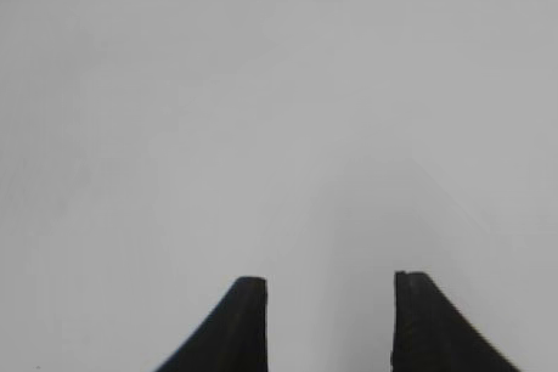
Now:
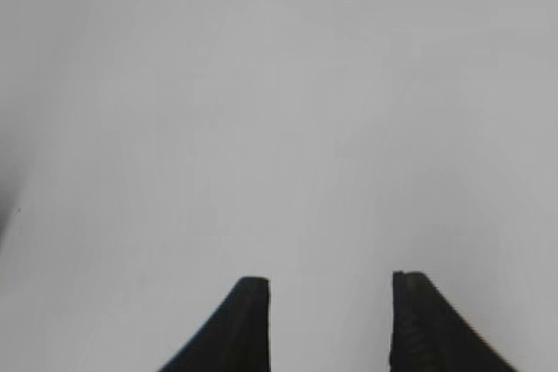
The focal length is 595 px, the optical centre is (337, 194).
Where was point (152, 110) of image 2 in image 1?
[77, 44]
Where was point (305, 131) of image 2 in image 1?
[238, 47]
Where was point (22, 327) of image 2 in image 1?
out of view
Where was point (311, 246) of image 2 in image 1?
[254, 145]
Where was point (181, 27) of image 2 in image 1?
out of view
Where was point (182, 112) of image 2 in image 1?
[109, 43]
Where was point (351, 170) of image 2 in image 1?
[288, 75]
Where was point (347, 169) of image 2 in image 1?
[283, 75]
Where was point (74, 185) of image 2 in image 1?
[0, 119]
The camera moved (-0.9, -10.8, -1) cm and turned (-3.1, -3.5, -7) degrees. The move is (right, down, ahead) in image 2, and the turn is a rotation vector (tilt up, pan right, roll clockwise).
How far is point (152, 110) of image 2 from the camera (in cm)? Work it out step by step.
Match in image 1: (77, 44)
Lens distortion: small
Without the rotation = (77, 44) rotated by (3.1, 3.5, 7) degrees = (137, -15)
Disparity in y = -15 - 110 = -125 px
Pixels from centre = -15 - 194 = -209 px
Depth = (focal length * move down - pixels from centre * move ahead) / disparity = (595 * (-10.8) - (-209) * (-1)) / (-125) = (-6426 - 209) / (-125) = -6635 / (-125) = 53.1 cm
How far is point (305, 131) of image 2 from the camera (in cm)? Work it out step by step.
Match in image 1: (238, 47)
Lens distortion: small
Without the rotation = (238, 47) rotated by (3.1, 3.5, 7) degrees = (294, 5)
Disparity in y = 5 - 131 = -126 px
Pixels from centre = 5 - 194 = -189 px
Depth = (focal length * move down - pixels from centre * move ahead) / disparity = (595 * (-10.8) - (-189) * (-1)) / (-126) = (-6426 - 189) / (-126) = -6615 / (-126) = 52.5 cm
